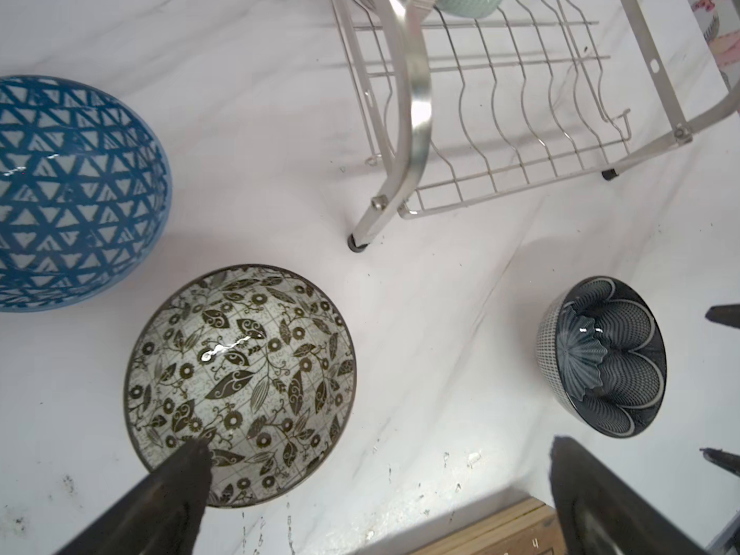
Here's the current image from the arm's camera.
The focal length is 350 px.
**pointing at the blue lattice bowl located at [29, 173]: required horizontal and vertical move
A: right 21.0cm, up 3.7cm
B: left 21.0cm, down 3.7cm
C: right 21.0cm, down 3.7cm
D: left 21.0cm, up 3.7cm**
D

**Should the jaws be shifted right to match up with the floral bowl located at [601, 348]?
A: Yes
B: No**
A

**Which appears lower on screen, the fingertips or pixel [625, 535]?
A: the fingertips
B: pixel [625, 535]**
B

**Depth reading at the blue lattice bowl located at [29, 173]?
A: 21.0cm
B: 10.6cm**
A

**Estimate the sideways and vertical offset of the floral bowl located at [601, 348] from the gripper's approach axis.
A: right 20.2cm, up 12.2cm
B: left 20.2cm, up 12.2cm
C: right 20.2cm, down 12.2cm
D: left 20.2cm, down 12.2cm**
C

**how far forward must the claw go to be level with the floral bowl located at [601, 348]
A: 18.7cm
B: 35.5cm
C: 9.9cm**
A

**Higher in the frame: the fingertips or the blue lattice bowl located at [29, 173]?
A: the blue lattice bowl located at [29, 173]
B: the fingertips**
A

